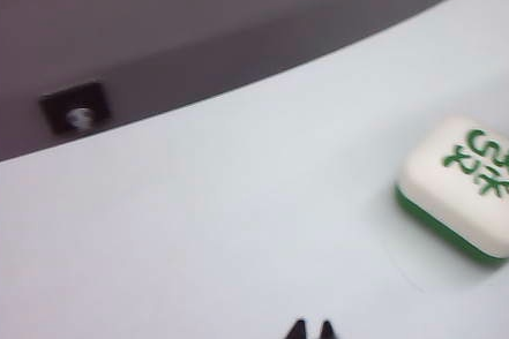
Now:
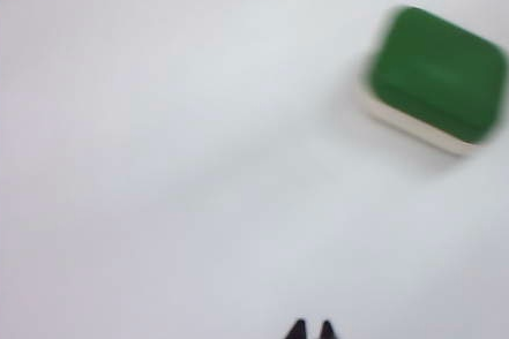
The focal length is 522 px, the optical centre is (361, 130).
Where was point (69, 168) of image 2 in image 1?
[183, 281]
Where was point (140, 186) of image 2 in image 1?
[244, 298]
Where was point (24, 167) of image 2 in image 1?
[145, 280]
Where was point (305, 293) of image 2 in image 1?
out of view
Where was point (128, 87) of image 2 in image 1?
[235, 201]
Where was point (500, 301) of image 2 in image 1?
out of view
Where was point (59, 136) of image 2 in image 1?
[175, 250]
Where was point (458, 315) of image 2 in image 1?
out of view
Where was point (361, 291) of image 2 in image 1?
out of view
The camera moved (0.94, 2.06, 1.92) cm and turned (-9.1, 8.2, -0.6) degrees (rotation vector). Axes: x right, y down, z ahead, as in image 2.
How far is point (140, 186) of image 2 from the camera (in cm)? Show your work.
Same point in image 1: (244, 298)
Lens distortion: small
Without the rotation = (244, 298) rotated by (9.1, -8.2, 0.6) degrees = (167, 214)
Disparity in y = 214 - 186 = 28 px
Pixels from centre = 214 - 130 = 84 px
Depth = (focal length * move down - pixels from centre * move ahead) / disparity = (522 * 2.06 - 84 * 1.92) / 28 = (1075.32 - 161.28) / 28 = 914.04 / 28 = 32.6 cm
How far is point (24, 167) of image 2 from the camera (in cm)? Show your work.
Same point in image 1: (145, 280)
Lens distortion: small
Without the rotation = (145, 280) rotated by (9.1, -8.2, 0.6) degrees = (59, 198)
Disparity in x = 59 - 24 = 35 px
Pixels from centre = 59 - 361 = -302 px
Depth = (focal length * move right - pixels from centre * move ahead) / disparity = (522 * 0.94 - (-302) * 1.92) / 35 = (490.68 - (-579.84)) / 35 = 1070.52 / 35 = 30.6 cm
